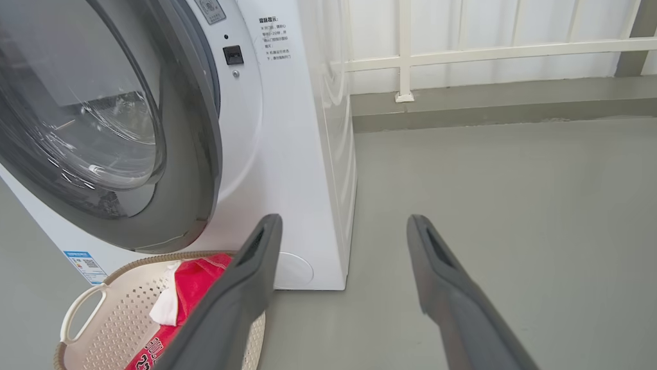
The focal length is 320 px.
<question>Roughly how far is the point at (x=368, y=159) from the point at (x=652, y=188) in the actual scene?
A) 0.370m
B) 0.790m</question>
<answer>B</answer>
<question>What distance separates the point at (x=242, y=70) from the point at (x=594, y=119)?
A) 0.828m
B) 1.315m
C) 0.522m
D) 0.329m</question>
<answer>B</answer>
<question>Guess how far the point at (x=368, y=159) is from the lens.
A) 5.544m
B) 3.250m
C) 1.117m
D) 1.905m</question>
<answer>C</answer>
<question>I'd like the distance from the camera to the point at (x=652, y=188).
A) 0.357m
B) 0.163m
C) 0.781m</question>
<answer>C</answer>
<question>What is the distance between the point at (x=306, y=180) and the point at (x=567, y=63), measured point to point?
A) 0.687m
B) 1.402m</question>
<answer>B</answer>
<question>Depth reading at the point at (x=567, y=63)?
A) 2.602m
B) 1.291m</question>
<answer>B</answer>
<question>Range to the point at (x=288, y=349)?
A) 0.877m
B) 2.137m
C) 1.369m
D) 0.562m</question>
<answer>D</answer>
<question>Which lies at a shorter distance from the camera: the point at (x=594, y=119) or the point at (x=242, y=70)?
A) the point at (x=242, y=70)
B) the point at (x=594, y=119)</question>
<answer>A</answer>
